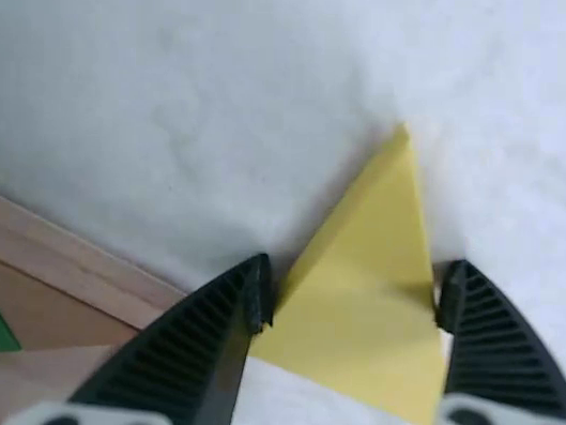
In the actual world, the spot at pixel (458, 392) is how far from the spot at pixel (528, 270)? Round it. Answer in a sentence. Measured point to point, the spot at pixel (458, 392) and the spot at pixel (528, 270) are 0.05 m apart.
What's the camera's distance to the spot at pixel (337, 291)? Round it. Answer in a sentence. The spot at pixel (337, 291) has a depth from the camera of 0.12 m.
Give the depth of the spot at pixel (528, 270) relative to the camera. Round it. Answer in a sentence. The photo places the spot at pixel (528, 270) at a depth of 0.12 m.
